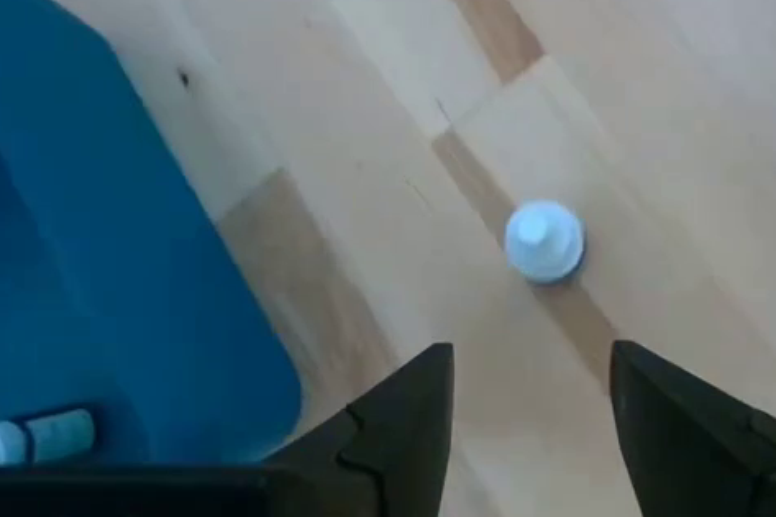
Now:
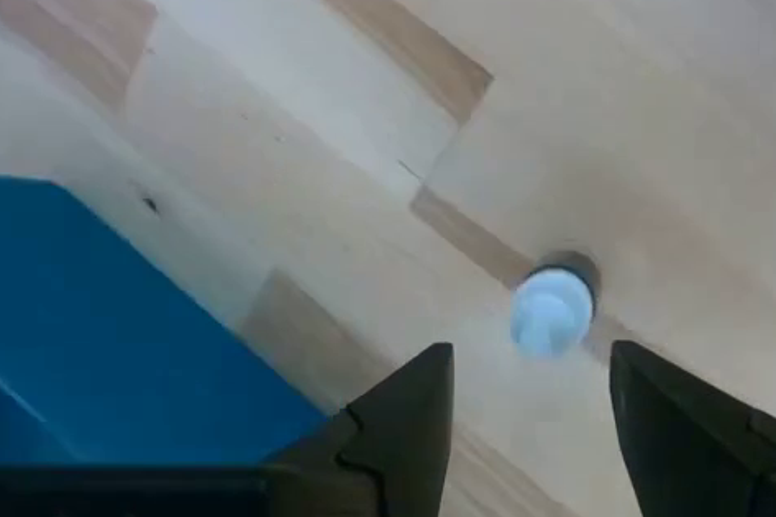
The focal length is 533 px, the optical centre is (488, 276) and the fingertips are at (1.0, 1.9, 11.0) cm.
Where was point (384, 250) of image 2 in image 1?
[393, 177]
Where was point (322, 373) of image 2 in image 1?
[284, 285]
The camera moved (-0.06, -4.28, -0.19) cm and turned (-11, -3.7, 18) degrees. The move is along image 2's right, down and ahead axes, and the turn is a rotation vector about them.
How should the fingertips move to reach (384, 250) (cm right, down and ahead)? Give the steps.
Same point in image 1: (393, 177)
Lens distortion: small
Corrected for the turn = (393, 177) rotated by (11, 3.7, -18) degrees = (381, 100)
Shift in y = 100 - 250 = -150 px
Pixels from centre = 100 - 276 = -176 px
Depth = (focal length * move down - pixels from centre * move ahead) / shift = (533 * (-4.28) - (-176) * (-0.19)) / (-150) = (-2281.24 - 33.44) / (-150) = -2314.68 / (-150) = 15.4 cm
Right of the camera = (x - centre x) * depth / focal length = (384 - 488) * 15.4 / 533 = -3.0 cm
Down from the camera = (y - centre y) * depth / focal length = (250 - 276) * 15.4 / 533 = -0.8 cm
From the fingertips = (right, down, depth) - fingertips = (-3.0, -0.8, 15.4) - (1.0, 1.9, 11.0) = (-4.0, -2.7, 4.4) cm
Is that point where the fingertips would close? no
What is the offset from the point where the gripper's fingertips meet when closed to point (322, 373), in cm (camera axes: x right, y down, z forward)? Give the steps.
Same point in image 1: (284, 285)
Lens distortion: small
Corrected for the turn = (284, 285) rotated by (11, 3.7, -18) degrees = (318, 241)
Shift in y = 241 - 373 = -132 px
Pixels from centre = 241 - 276 = -35 px
Depth = (focal length * move down - pixels from centre * move ahead) / shift = (533 * (-4.28) - (-35) * (-0.19)) / (-132) = (-2281.24 - 6.65) / (-132) = -2287.89 / (-132) = 17.3 cm
Right of the camera = (x - centre x) * depth / focal length = (322 - 488) * 17.3 / 533 = -5.4 cm
Down from the camera = (y - centre y) * depth / focal length = (373 - 276) * 17.3 / 533 = 3.1 cm
From the fingertips = (right, down, depth) - fingertips = (-5.4, 3.1, 17.3) - (1.0, 1.9, 11.0) = (-6.4, 1.2, 6.3) cm
Is that point where the fingertips would close? no
